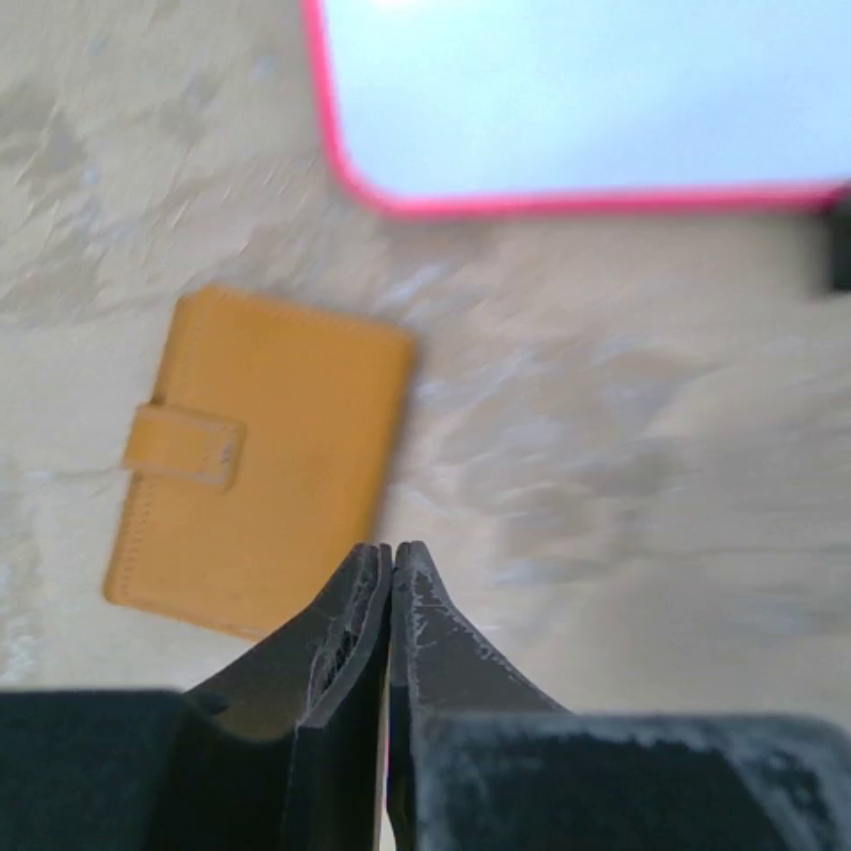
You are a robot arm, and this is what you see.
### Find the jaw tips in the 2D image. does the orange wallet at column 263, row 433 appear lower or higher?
higher

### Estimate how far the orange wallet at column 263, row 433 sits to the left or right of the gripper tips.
left 4.3 centimeters

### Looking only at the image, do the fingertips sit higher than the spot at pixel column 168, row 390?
no

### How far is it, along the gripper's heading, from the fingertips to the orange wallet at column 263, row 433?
7.3 centimeters

